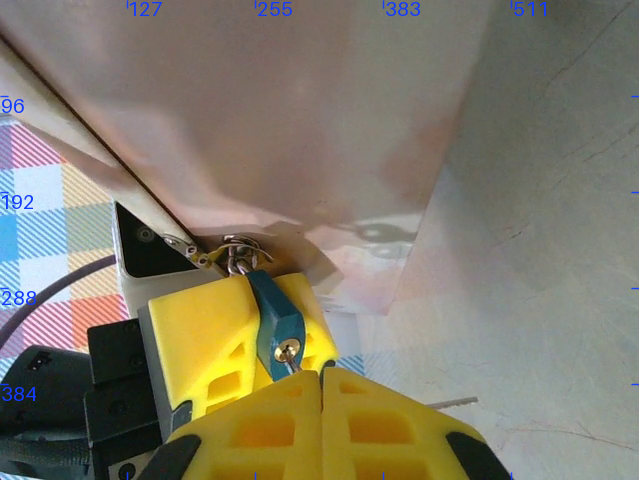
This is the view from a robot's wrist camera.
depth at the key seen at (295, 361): 10.9 centimetres
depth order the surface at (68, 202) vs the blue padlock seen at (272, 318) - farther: the surface at (68, 202)
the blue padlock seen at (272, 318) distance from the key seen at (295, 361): 1.6 centimetres
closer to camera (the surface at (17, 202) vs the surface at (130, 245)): the surface at (130, 245)
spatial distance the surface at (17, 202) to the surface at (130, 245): 73.9 centimetres
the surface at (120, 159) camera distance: 8.1 centimetres
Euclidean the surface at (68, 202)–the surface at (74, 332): 24.4 centimetres
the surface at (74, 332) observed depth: 69.5 centimetres
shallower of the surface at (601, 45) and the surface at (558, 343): the surface at (601, 45)
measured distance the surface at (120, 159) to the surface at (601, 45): 13.6 centimetres
